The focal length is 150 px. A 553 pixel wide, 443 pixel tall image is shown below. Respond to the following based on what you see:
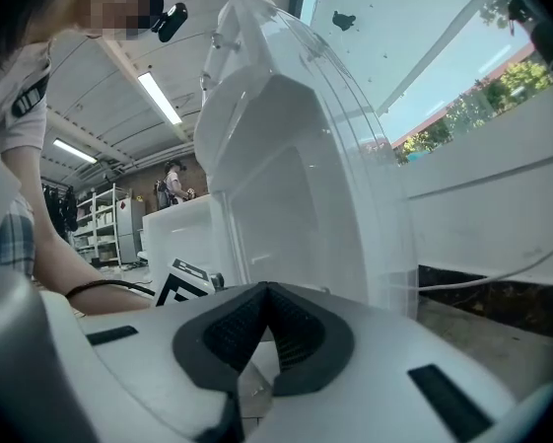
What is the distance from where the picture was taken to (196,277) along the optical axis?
0.163 m

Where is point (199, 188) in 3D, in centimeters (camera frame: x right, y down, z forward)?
(-191.8, -80.0, 338.0)

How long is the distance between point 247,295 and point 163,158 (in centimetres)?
459.0

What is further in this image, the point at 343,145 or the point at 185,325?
the point at 343,145

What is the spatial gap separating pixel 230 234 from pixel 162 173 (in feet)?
14.411

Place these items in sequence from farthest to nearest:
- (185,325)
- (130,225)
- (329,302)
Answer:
(130,225) > (329,302) > (185,325)

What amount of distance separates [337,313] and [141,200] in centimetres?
465.0

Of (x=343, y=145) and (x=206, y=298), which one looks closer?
(x=206, y=298)

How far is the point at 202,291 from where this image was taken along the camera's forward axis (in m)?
0.150

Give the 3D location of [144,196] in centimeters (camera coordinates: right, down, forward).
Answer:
(-360.4, -62.7, 317.9)

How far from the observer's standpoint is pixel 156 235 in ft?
1.229

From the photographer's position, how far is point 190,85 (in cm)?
175.7

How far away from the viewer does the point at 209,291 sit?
152 mm

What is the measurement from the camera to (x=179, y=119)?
2133mm

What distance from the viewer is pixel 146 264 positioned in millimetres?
2046

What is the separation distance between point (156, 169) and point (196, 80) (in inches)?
106.05

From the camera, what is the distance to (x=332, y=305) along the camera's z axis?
7.8 centimetres

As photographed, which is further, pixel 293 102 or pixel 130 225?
pixel 130 225

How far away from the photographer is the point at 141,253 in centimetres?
208.7

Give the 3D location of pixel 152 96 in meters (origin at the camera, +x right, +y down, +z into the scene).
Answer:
(-1.889, -1.897, 1.380)

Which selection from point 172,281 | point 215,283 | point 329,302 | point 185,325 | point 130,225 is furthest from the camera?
point 130,225

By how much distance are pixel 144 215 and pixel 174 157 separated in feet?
5.742

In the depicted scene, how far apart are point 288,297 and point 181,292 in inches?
5.24
